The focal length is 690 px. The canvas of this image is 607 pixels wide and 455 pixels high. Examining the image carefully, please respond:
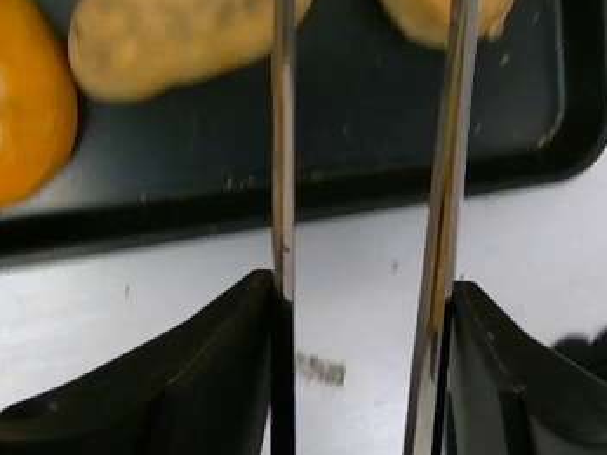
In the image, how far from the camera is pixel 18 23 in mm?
234

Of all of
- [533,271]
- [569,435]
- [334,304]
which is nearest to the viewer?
[569,435]

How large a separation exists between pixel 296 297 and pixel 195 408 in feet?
0.718

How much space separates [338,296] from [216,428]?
214 mm

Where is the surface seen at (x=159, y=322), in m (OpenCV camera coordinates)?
(-0.060, 0.040, 0.297)

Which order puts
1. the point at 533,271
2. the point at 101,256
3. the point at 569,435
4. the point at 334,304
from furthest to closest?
the point at 533,271, the point at 334,304, the point at 101,256, the point at 569,435

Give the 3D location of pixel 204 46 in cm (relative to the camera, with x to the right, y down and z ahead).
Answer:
(-3.4, -6.4, 24.4)

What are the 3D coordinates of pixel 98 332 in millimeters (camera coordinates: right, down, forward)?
(-83, 43, 291)

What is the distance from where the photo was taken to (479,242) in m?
0.330

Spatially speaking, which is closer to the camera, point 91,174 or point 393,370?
point 91,174

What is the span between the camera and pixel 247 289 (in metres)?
0.135

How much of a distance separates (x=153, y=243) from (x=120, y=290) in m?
0.033

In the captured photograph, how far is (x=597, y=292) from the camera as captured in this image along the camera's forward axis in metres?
0.352

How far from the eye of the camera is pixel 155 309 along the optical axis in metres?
0.296

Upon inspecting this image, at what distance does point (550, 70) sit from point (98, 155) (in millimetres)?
212

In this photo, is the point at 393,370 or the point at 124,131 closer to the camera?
the point at 124,131

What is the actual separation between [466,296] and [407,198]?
176 mm

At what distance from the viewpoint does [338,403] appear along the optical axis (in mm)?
323

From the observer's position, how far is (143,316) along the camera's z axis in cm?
29.5

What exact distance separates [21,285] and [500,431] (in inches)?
9.54

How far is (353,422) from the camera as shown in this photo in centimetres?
32.7

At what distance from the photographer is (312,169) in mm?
300

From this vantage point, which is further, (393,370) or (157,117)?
(393,370)
